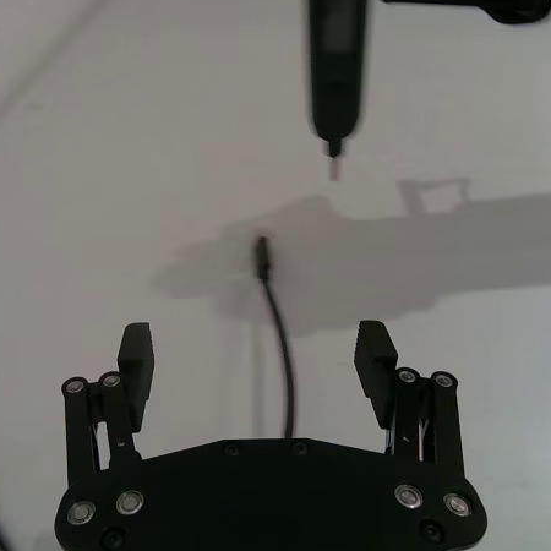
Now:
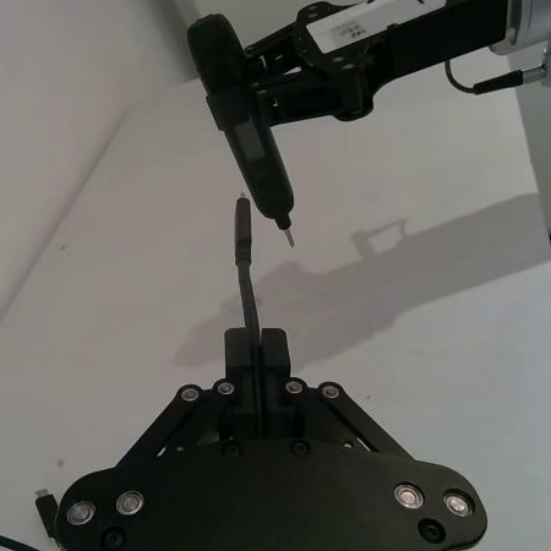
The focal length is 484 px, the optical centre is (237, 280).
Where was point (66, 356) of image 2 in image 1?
[86, 250]
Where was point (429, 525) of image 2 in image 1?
on the gripper
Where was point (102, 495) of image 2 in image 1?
on the gripper
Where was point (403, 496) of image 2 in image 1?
on the gripper
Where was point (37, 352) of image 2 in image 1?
[54, 235]
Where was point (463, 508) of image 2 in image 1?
on the gripper
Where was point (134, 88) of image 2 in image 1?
out of view
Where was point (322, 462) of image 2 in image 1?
on the gripper
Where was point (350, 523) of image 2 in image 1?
on the gripper
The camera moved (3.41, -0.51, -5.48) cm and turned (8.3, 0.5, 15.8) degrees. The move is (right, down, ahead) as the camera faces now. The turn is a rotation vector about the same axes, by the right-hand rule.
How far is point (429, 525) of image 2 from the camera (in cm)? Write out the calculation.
In image 1: it moves with the camera, so can't triangulate
Depth by eye ≈ 9.9 cm
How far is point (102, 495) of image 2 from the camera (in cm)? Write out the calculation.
In image 1: it moves with the camera, so can't triangulate
Depth by eye ≈ 10.3 cm
